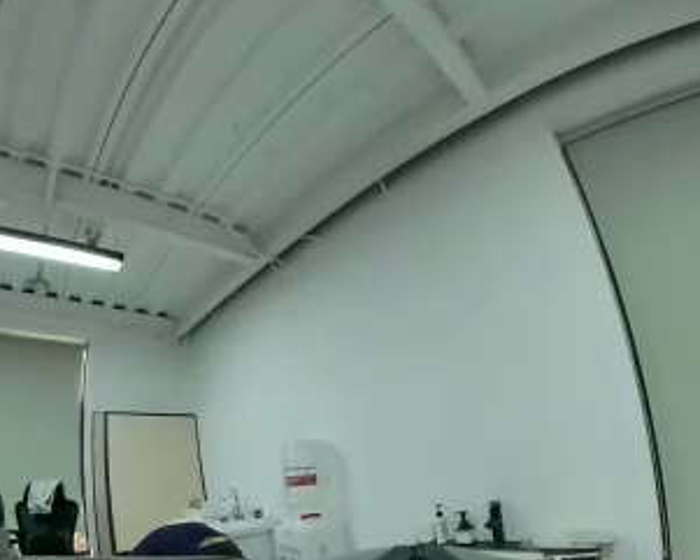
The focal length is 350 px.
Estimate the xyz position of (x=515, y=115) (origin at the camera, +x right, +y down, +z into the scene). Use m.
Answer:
(0.794, -0.876, 1.649)

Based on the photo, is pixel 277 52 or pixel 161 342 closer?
pixel 277 52

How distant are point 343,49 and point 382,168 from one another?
66.7 centimetres

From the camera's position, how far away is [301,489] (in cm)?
168.5

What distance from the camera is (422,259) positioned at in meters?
1.80

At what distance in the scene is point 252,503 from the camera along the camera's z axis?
238.0 cm

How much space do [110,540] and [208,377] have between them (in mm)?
1802

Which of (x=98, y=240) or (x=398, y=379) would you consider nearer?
(x=398, y=379)

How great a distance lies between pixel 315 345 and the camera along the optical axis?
2257 mm

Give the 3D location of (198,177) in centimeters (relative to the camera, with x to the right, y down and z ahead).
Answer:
(-96.9, -67.4, 227.5)

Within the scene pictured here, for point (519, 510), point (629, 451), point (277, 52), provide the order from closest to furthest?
point (629, 451)
point (519, 510)
point (277, 52)

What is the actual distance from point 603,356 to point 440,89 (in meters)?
1.54

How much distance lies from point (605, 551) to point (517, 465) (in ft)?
1.51

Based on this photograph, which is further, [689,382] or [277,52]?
[277,52]

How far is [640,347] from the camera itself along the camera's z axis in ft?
3.47

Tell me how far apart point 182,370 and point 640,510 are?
4.28 meters

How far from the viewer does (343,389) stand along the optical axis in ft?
6.39

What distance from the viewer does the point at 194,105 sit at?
1812 mm

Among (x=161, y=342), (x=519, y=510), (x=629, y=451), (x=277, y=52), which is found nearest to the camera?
(x=629, y=451)

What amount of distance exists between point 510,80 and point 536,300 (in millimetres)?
1052

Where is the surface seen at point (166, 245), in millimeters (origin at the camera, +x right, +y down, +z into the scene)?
(-1498, -324, 2854)

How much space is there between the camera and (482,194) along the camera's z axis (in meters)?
1.65

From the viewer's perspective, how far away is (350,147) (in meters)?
2.13
